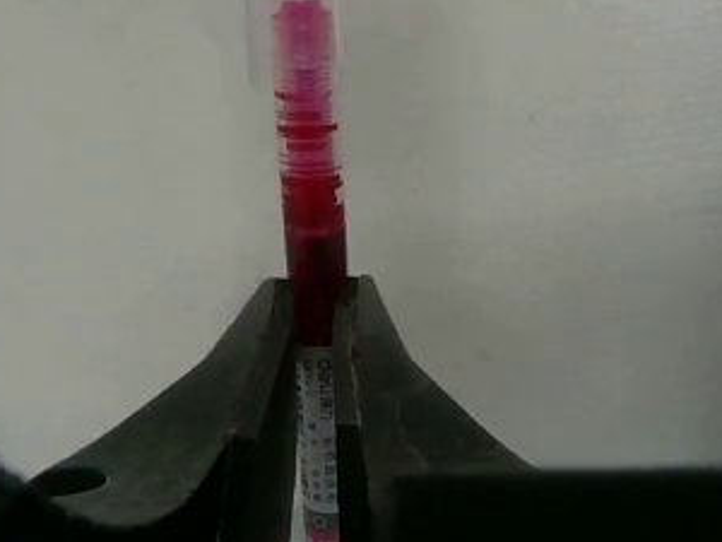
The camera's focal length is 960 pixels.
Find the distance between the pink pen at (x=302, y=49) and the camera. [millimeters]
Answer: 132 mm.
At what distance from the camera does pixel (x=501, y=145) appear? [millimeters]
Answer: Close to 220 mm.
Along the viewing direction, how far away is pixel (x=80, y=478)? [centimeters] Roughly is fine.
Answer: I'd say 8 cm.
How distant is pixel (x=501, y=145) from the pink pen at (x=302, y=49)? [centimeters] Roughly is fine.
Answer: ~10 cm
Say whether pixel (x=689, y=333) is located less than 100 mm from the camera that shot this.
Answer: No
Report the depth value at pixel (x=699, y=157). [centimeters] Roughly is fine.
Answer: That's 21 cm.
